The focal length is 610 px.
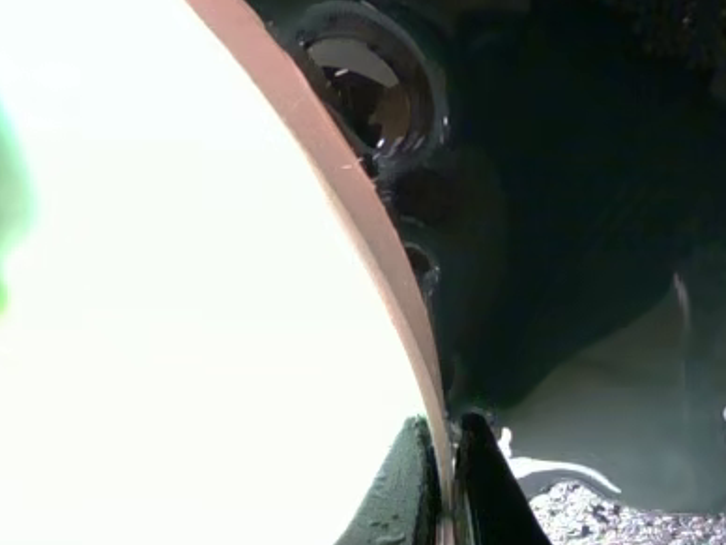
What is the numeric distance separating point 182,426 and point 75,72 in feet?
0.238

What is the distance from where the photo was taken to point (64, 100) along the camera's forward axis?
0.109m

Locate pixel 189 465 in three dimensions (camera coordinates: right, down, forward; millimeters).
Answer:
(-37, 42, 139)

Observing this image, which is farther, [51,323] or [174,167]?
[51,323]

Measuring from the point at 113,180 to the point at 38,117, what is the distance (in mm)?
17

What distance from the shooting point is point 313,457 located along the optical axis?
123mm

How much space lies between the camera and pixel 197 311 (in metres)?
0.120

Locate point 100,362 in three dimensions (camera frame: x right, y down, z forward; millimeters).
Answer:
(-55, 19, 136)

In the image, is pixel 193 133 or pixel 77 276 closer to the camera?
pixel 193 133

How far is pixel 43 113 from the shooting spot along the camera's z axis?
113mm

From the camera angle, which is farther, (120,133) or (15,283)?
(15,283)

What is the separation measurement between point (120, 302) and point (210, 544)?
0.201ft

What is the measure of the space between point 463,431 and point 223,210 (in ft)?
0.180

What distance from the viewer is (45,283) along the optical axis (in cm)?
13.2

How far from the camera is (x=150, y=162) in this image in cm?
10.9

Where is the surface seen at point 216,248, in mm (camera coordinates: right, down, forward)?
(-26, -4, 112)

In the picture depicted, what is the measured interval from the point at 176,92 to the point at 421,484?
7.0cm

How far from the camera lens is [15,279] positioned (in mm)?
135

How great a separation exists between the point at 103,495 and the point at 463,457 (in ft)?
0.366

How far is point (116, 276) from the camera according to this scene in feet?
0.408

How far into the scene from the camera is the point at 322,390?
11.6 centimetres
